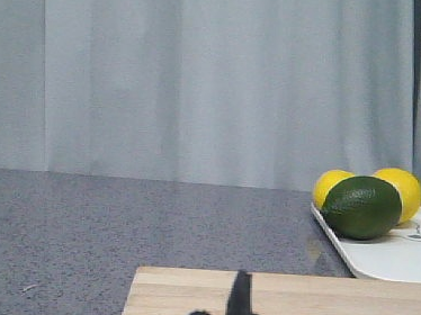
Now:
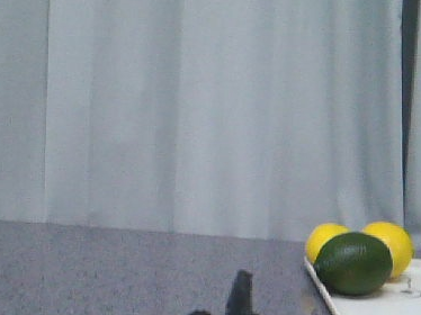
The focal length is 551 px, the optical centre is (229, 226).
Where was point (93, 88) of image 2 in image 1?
[94, 30]
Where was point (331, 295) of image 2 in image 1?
[339, 238]
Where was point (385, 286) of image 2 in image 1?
[393, 231]
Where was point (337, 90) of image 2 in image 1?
[346, 32]
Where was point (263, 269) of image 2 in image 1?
[269, 216]
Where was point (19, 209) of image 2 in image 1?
[20, 158]
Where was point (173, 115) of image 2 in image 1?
[177, 59]
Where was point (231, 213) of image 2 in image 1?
[236, 162]
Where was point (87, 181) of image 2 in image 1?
[88, 129]
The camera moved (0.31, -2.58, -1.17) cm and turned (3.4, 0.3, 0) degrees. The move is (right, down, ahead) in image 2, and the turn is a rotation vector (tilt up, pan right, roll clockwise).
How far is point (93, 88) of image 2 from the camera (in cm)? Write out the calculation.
In image 1: (94, 30)
Lens distortion: small
Corrected for the turn = (94, 30) rotated by (-3.4, -0.3, 0) degrees = (94, 66)
Parallax in y = 66 - 88 = -22 px
Pixels from centre = 66 - 226 = -160 px
Depth = (focal length * move down - pixels from centre * move ahead) / parallax = (551 * (-2.58) - (-160) * (-1.17)) / (-22) = (-1421.58 - 187.2) / (-22) = -1608.78 / (-22) = 73.1 cm
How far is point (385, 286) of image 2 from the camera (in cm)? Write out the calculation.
In image 1: (393, 231)
Lens distortion: small
Corrected for the turn = (393, 231) rotated by (-3.4, -0.3, 0) degrees = (390, 264)
Parallax in y = 264 - 286 = -22 px
Pixels from centre = 264 - 226 = 38 px
Depth = (focal length * move down - pixels from centre * move ahead) / parallax = (551 * (-2.58) - 38 * (-1.17)) / (-22) = (-1421.58 - (-44.46)) / (-22) = -1377.12 / (-22) = 62.6 cm
